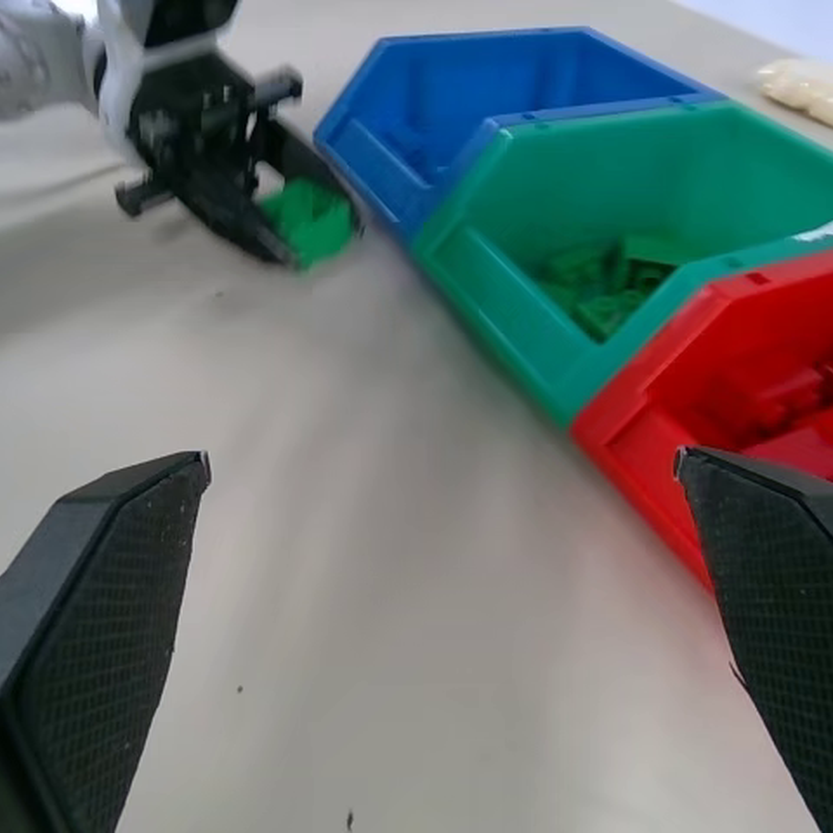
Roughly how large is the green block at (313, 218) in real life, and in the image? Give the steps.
True span ≈ 3.9 cm
Edges: (289, 183), (337, 252)
Apparent span = √((337 − 289)² + (252 − 183)²) = 84 px
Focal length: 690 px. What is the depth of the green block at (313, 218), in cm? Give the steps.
Depth = focal length × true span ÷ apparent span = 690 × 3.9 ÷ 84 = 32.0 cm
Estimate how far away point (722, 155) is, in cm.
33.3
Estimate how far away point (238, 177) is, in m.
0.337
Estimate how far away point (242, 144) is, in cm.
34.3
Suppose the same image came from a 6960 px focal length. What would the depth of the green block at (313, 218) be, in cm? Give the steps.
Depth = focal length × true span ÷ apparent span = 6960 × 3.9 ÷ 84 = 323.1 cm
